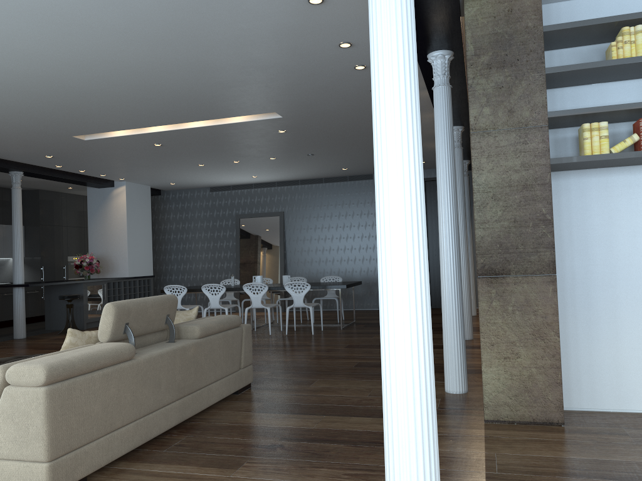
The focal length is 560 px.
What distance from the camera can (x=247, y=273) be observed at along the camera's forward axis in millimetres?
12920

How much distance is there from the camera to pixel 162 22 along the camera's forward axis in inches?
165

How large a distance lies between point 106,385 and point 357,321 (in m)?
7.19

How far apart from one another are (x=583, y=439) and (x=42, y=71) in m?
5.29

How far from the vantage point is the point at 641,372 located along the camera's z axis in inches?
154

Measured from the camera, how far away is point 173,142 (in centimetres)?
832

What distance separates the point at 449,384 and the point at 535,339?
114 cm

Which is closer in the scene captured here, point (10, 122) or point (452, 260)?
point (452, 260)

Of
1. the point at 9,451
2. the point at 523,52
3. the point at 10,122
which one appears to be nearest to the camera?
the point at 9,451

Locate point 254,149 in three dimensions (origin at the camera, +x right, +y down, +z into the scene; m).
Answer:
(-1.10, -1.49, 9.13)

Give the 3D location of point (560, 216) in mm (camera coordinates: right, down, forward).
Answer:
(1754, -177, 4076)

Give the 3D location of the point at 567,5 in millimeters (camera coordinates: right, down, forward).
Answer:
(1811, -1728, 4092)

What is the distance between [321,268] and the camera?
12.6 meters

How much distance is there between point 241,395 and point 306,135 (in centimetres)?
446

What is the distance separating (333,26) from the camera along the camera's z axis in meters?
4.38

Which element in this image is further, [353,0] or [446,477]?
[353,0]

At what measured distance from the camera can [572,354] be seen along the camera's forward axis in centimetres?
403

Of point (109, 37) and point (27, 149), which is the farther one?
point (27, 149)

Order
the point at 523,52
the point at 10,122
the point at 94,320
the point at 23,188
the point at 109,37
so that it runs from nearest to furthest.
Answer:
the point at 523,52 → the point at 109,37 → the point at 10,122 → the point at 94,320 → the point at 23,188

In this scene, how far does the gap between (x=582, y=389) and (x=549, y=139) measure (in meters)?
1.83

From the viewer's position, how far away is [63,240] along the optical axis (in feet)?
43.3

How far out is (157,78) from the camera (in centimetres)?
544

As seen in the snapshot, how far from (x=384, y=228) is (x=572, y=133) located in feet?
9.25
